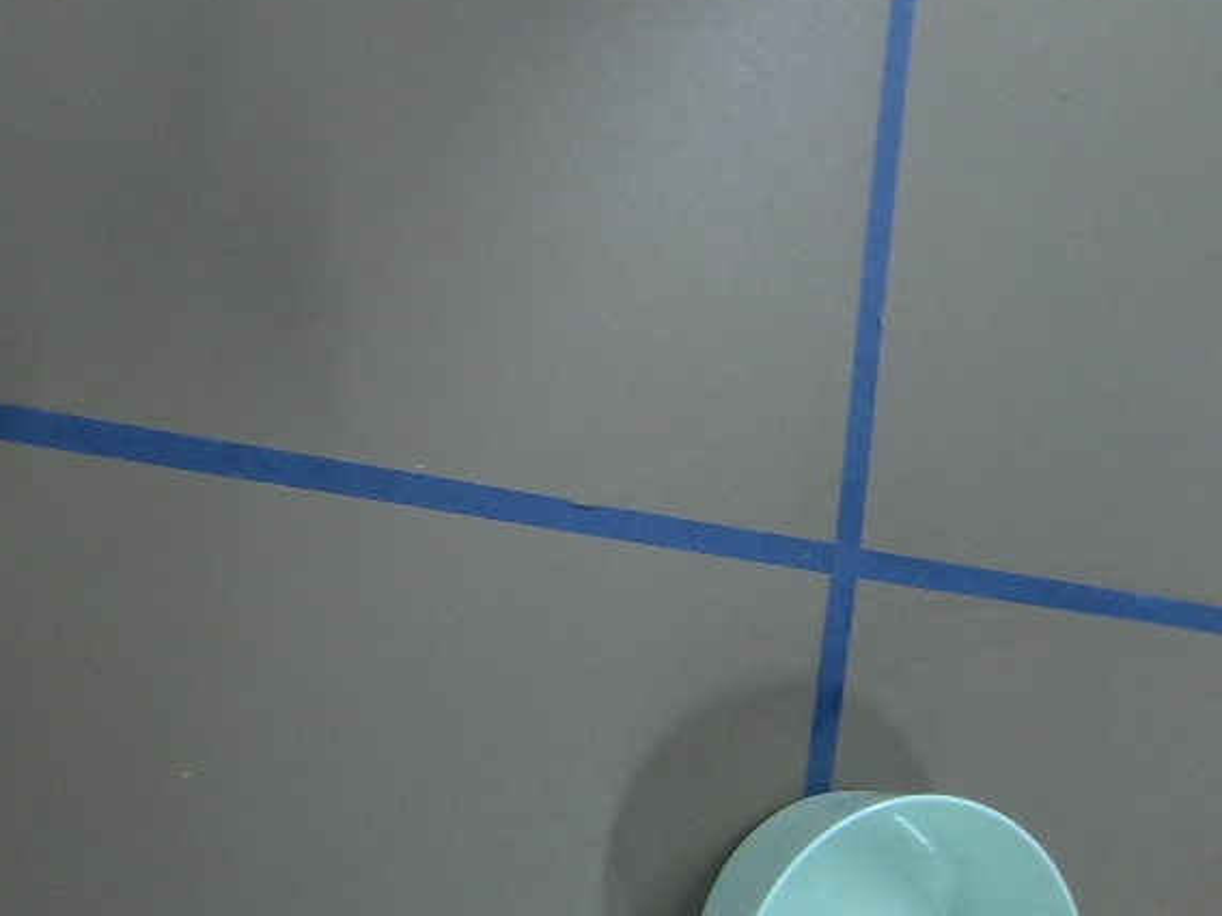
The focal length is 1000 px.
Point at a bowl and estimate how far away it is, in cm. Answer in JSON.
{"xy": [845, 852], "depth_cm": 32.2}
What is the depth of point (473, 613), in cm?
30.2
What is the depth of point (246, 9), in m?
0.302
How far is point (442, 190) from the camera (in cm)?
31.2
